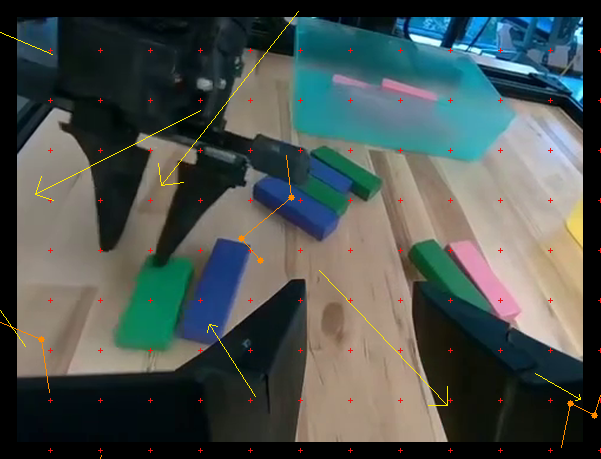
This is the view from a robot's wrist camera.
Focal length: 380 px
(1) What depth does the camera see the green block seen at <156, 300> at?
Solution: 9.5 inches
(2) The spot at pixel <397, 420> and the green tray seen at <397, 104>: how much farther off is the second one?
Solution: 6.8 inches
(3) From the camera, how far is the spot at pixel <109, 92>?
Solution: 7.4 inches
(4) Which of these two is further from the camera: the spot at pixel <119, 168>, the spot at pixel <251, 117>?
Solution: the spot at pixel <251, 117>
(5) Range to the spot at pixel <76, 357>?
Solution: 8.9 inches
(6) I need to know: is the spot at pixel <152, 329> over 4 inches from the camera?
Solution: yes
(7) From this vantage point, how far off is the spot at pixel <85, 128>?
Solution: 8.9 inches
